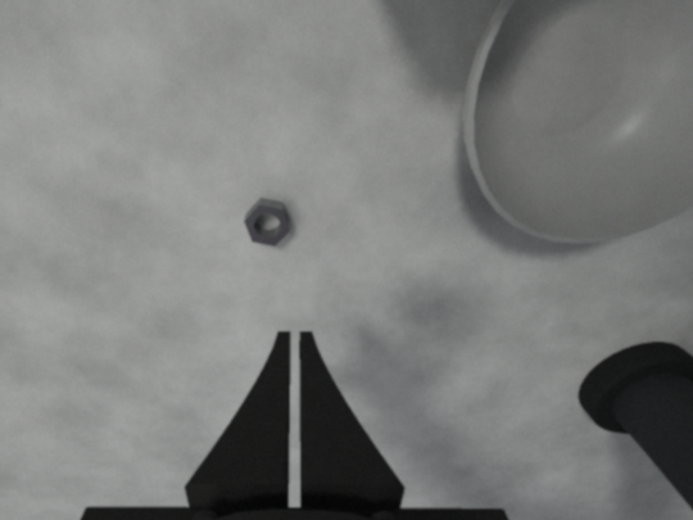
**Question:** Report the horizontal and vertical correction that brings the gripper in line with the bowl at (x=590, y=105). (in cm)
**Answer:** The offset is 16.8 cm to the right and 6.4 cm up.

**Question:** Does the direction the gripper faces take it within 1 cm of the nut?
**Answer:** Nope

**Question:** For the TCP to reach the surface at (x=37, y=118), what translation is needed in the TCP frame? (in cm)
**Answer:** Estimate: 14.8 cm to the left, 5.8 cm up and 12.9 cm forward.

**Question:** how far to strafe and how far to raise or lower to aim at the surface at (x=431, y=352)
(in cm)
**Answer:** It needs 11.1 cm to the right and 12.0 cm down.

**Question:** How far should the end effector advance along its axis to be level with the nut? (in cm)
**Answer:** 12.5 cm forward.

**Question:** After a 5.4 cm push forward along its pointing axis, is the end effector still shy of the bowl?
**Answer:** Yep

**Question:** Are the gripper and the surface at (x=404, y=161) aligned to within 3 cm?
**Answer:** Nope

